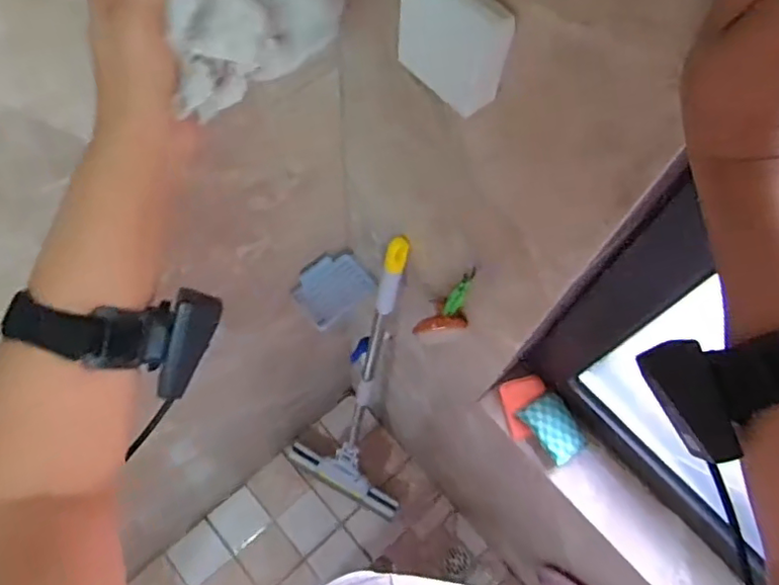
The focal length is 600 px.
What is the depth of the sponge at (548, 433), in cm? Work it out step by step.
Opposite edges: (533, 400), (576, 456)
Actual size ≈ 11.7 cm
Size in pixels = sqrt((576 - 533)^2 + (456 - 400)^2) = 71 px
Distance = focal length * actual size / size in pixels = 600 * 11.7 / 71 = 98.9 cm
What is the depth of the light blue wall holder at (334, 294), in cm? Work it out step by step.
Opposite edges: (304, 309), (361, 263)
Actual size ≈ 12.6 cm
Size in pixels = sqrt((361 - 304)^2 + (309 - 263)^2) = 73 px
Distance = focal length * actual size / size in pixels = 600 * 12.6 / 73 = 103.6 cm
